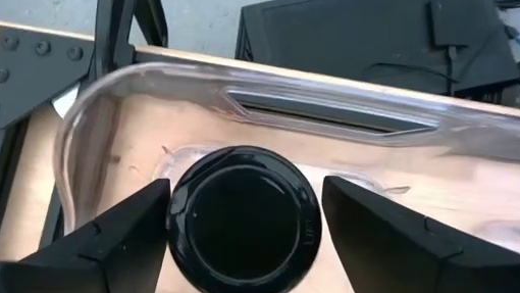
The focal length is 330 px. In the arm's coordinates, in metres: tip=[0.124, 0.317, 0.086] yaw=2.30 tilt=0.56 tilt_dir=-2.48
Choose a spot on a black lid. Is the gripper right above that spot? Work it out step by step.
Black lid: at (244, 224)
Where the gripper would land: (244, 187)
Offset right in the picture: about -0.002 m
Offset up in the picture: about -0.010 m
Picture right, in the arm's axes = (cos(yaw), sin(yaw)) = (cos(2.30), sin(2.30)) = (-0.666, 0.746)
Picture up, in the arm's axes = (-sin(yaw), cos(yaw)) = (-0.746, -0.666)
Move = offset right * picture right + offset up * picture up = -0.002 * (-0.666, 0.746) + (-0.010) * (-0.746, -0.666) = (0.009, 0.005) m
Goal = tip + move = (0.124, 0.317) + (0.009, 0.005) = (0.133, 0.322) m
Distance to move = sqrt(0.009^2 + 0.005^2) = 0.010 m
Lined up (within 0.02 m)? 0.010 < 0.02, so yes
